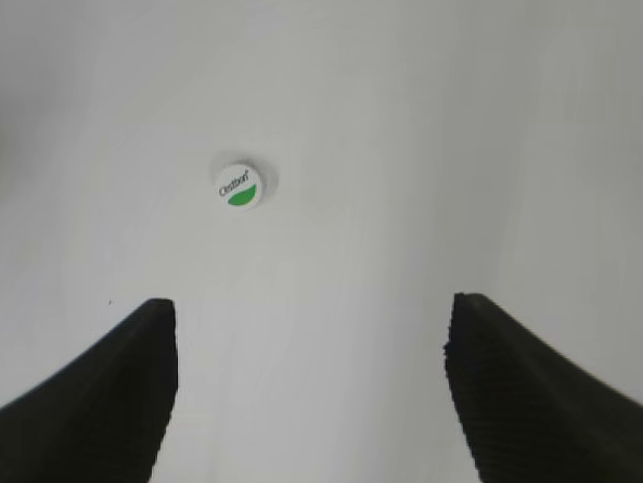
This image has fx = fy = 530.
more remote of the point at (150, 403) and the point at (378, 366): The point at (378, 366).
the point at (221, 200) depth (from camera): 33.7 cm.
the point at (100, 415) camera distance: 8.3 cm.
less depth (the point at (50, 110) vs the point at (528, 443)): The point at (528, 443).
the point at (165, 244) z distance from camera: 35.2 cm.
